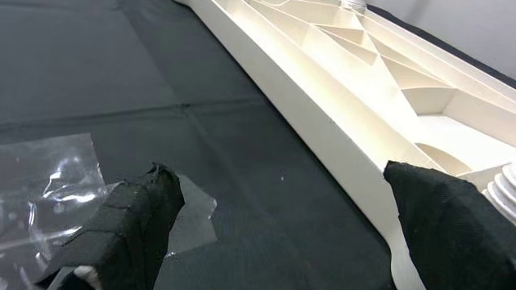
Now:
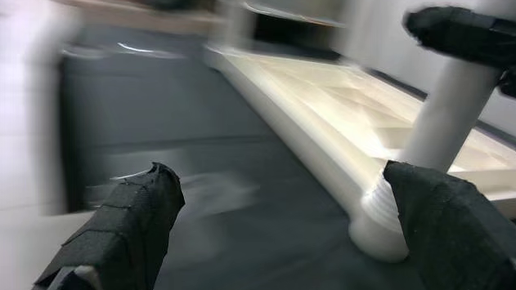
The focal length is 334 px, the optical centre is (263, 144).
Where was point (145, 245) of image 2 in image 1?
on the gripper
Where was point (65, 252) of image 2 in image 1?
on the gripper
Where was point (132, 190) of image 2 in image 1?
on the gripper
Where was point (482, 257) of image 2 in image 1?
on the gripper
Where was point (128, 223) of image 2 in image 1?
on the gripper
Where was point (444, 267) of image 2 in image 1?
on the gripper
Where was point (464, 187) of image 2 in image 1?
on the gripper
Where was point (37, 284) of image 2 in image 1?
on the gripper
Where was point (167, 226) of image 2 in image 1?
on the gripper
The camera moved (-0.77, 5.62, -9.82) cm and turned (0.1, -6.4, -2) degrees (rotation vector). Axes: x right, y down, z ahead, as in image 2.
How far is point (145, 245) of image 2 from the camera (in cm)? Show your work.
Same point in image 1: it moves with the camera, so can't triangulate
Depth by eye ~ 7.6 cm
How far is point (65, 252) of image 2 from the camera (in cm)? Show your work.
Same point in image 1: it moves with the camera, so can't triangulate
Depth by eye ~ 6.2 cm
